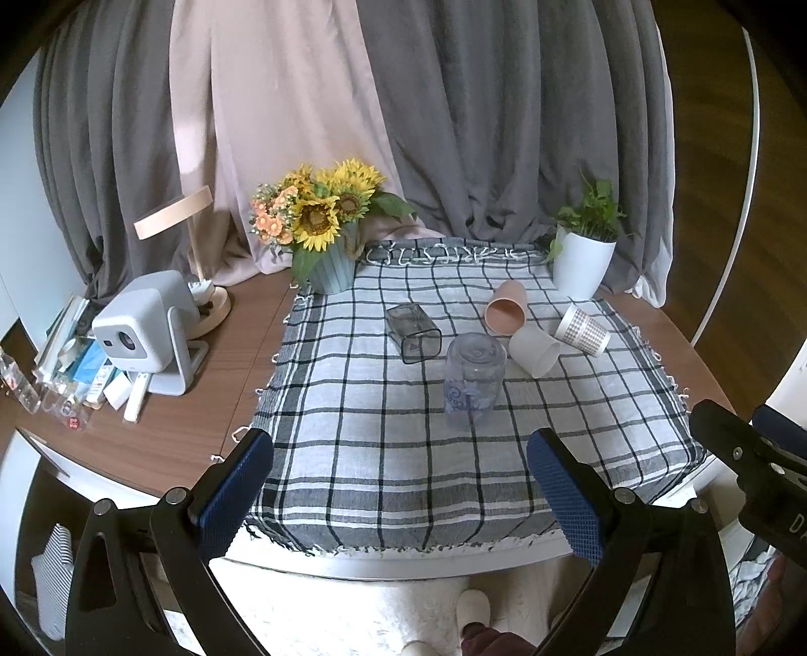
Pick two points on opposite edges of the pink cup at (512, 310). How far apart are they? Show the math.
Actual span ≈ 7.0 cm
Edges: (492, 297), (525, 319)
Span in pixels = √((525 - 492)² + (319 - 297)²) = 40 px
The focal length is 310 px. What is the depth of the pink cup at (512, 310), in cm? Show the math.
Depth = focal length × actual span / span in pixels = 310 × 7.0 / 40 = 54.2 cm
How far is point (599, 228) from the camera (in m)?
0.529
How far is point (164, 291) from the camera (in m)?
0.386
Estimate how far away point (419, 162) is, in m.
0.609
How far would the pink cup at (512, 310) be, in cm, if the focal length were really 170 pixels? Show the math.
Depth = focal length × actual span / span in pixels = 170 × 7.0 / 40 = 29.8 cm
